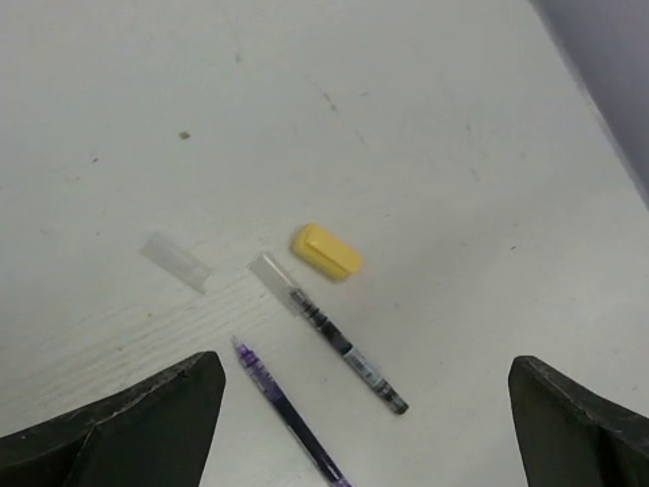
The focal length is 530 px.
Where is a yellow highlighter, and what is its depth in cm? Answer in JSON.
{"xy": [317, 244], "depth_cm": 34.4}
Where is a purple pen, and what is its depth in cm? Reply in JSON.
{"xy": [248, 358], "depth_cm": 31.9}
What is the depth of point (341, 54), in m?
0.40
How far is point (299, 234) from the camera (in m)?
0.35
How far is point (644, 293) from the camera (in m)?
0.51
